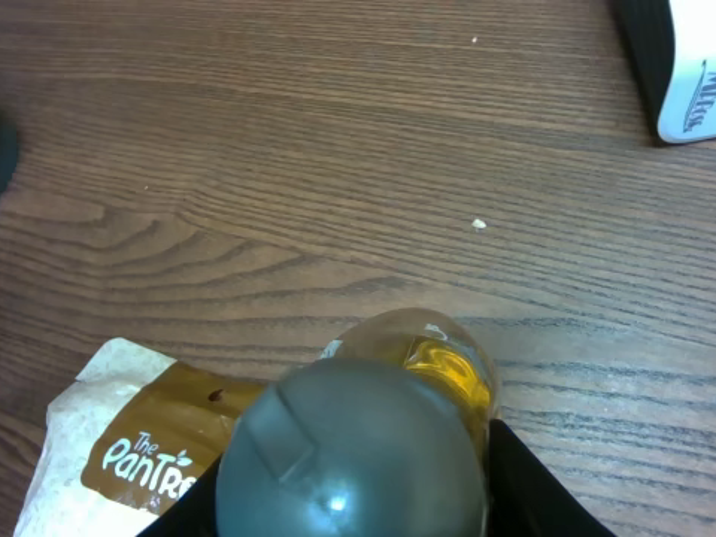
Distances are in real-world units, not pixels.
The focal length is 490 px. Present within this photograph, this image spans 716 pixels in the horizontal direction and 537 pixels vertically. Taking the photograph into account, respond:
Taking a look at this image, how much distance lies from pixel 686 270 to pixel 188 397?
227 mm

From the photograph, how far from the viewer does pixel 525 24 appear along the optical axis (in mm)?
255

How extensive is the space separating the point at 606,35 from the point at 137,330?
0.950ft

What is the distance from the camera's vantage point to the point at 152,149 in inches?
11.78

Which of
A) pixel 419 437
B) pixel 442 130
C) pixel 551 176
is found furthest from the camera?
pixel 442 130

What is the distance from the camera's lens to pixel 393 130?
257 millimetres

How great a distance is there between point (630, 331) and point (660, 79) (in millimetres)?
106

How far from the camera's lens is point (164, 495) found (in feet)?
0.641

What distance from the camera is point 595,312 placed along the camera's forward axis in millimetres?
201

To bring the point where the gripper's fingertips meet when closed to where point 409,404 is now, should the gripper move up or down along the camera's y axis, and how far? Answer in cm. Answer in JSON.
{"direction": "up", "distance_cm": 1.7}

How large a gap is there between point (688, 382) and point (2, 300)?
0.357 metres

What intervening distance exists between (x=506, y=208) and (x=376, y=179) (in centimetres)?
6.8

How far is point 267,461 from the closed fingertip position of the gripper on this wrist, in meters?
0.043

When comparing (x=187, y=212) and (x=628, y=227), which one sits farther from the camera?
(x=187, y=212)

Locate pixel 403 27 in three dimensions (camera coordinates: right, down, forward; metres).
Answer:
(0.027, -0.139, 0.277)

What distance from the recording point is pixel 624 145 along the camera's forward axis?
0.220 metres

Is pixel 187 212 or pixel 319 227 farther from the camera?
pixel 187 212

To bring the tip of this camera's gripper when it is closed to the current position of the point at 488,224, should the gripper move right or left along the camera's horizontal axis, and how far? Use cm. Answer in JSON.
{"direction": "right", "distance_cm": 5.6}

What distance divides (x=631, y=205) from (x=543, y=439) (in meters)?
0.112

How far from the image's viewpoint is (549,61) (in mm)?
244

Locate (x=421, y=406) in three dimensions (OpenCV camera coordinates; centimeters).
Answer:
(0.8, 1.8, 6.2)

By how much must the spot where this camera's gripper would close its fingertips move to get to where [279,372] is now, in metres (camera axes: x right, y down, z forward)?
(-0.044, 0.015, 0.139)

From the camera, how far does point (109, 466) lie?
0.207m

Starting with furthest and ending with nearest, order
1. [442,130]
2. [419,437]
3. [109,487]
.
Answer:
[442,130]
[109,487]
[419,437]

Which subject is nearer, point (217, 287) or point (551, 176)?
point (551, 176)

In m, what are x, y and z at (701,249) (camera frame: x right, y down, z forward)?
(0.148, -0.008, 0.197)

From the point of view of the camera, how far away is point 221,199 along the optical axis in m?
0.274
